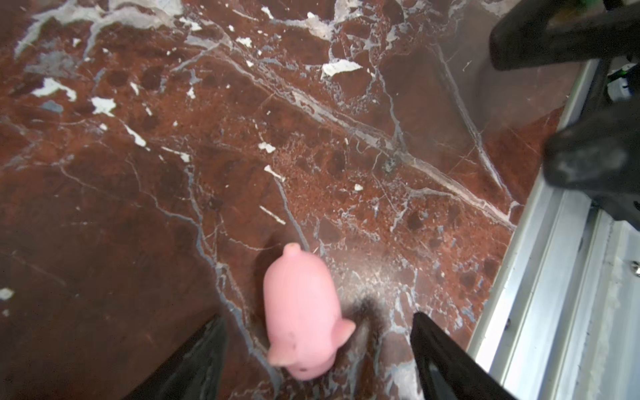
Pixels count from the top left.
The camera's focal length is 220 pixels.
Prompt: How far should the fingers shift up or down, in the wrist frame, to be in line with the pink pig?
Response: Move 1 cm up.

